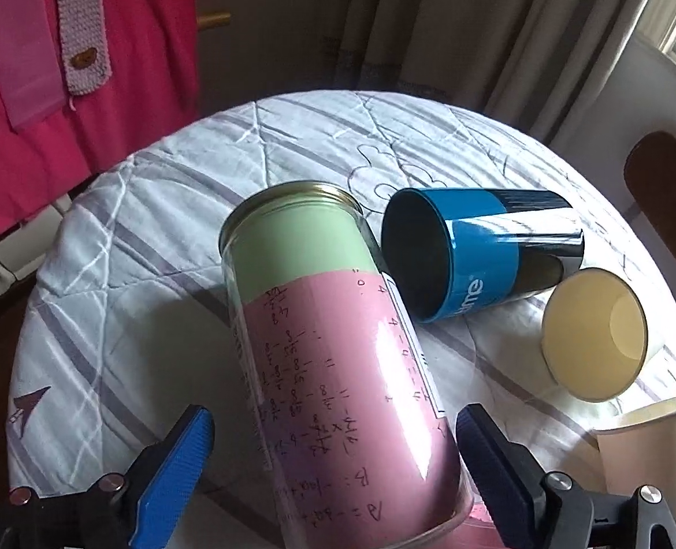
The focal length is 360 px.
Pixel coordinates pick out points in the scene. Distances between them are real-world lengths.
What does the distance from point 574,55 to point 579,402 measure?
0.687m

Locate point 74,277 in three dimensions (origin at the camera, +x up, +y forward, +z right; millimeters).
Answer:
(2, 161, -148)

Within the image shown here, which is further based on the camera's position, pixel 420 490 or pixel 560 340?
pixel 560 340

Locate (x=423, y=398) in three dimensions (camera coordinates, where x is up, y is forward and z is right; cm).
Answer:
(-3.7, 10.2, 2.6)

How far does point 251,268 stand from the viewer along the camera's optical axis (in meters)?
0.123

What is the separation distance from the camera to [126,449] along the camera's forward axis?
0.395ft

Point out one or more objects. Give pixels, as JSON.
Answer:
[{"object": "pink-green glass jar", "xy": [335, 372]}]

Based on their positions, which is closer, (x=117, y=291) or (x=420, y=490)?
(x=420, y=490)

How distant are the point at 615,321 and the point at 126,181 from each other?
30.6 cm

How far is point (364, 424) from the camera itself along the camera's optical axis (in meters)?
0.091

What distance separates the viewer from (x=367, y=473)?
0.083 meters

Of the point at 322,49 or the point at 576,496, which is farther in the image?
the point at 322,49

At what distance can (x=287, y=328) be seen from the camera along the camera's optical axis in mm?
108

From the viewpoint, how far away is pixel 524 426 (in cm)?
15.6

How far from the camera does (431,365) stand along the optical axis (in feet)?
0.547

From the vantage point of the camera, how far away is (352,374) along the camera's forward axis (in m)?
0.098

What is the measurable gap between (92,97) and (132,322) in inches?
29.94

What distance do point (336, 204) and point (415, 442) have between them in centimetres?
9.1
